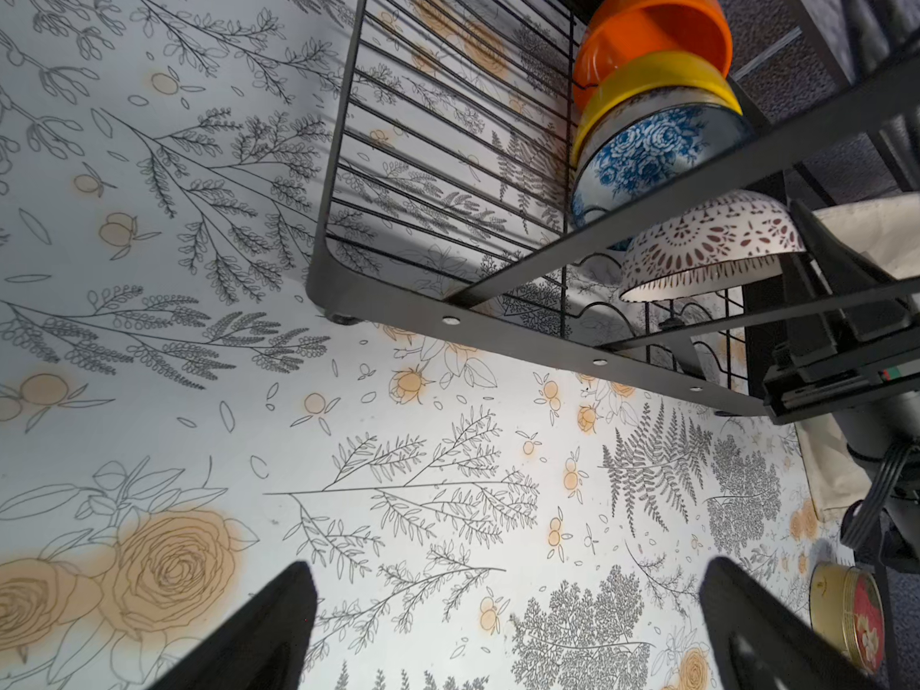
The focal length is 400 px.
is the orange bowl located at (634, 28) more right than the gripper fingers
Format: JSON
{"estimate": true}
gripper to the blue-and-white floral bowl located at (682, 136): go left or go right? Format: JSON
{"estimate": "right"}
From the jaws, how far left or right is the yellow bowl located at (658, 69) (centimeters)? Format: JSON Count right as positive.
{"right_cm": 9.1}
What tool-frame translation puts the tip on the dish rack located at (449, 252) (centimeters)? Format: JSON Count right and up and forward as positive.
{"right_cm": -3.4, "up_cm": 2.8, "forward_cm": 18.5}
